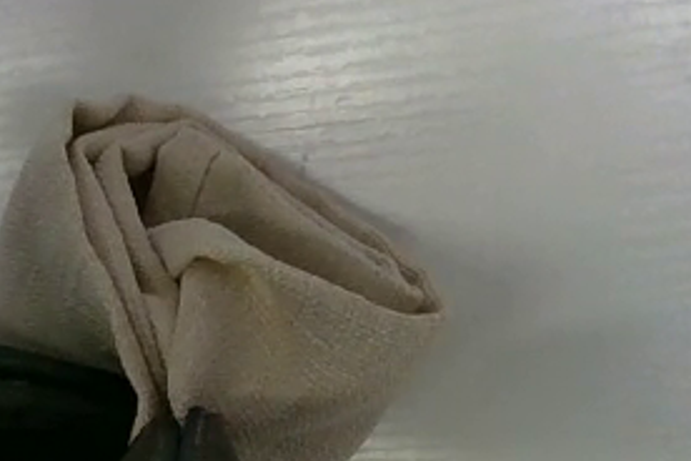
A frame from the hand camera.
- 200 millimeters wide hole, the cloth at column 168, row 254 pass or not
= yes
